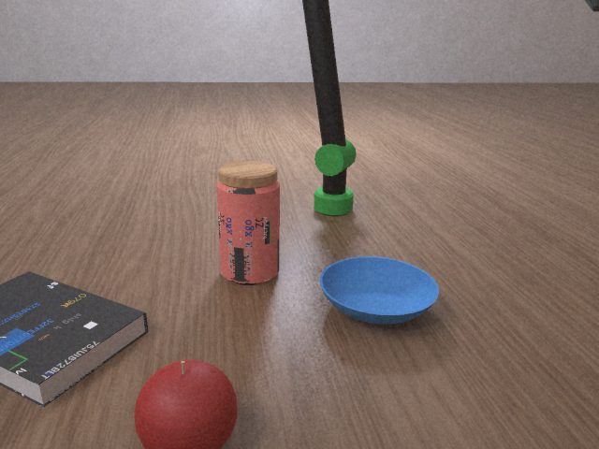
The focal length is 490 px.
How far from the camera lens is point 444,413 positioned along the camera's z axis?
1.379ft

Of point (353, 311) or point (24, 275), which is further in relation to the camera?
point (24, 275)

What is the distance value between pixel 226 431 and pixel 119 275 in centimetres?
34.1

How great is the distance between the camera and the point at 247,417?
411 millimetres

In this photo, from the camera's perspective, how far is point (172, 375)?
0.35 m

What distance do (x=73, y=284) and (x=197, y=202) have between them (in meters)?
0.32

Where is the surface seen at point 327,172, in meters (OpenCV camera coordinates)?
(0.046, -0.086, 0.813)

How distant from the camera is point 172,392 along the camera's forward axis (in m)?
0.34

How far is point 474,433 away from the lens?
1.315 ft

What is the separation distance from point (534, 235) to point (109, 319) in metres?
0.64

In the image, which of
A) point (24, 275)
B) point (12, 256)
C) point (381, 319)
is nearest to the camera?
point (381, 319)

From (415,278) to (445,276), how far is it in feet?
0.24

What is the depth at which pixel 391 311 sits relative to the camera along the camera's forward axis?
1.832 ft

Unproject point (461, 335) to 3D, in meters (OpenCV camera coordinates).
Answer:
(0.174, 0.119, 0.526)

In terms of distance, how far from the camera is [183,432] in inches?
13.11

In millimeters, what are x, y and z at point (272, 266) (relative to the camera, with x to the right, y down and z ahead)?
(-33, 52, 615)

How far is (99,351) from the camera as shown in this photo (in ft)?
1.53

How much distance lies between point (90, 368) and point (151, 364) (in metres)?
0.05

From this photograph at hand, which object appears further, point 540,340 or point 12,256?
point 12,256

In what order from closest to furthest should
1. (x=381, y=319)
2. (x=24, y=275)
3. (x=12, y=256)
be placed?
(x=381, y=319) → (x=24, y=275) → (x=12, y=256)

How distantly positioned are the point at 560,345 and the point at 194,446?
0.39m

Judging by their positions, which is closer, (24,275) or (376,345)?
(376,345)

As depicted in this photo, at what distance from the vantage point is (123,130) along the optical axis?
1422 millimetres
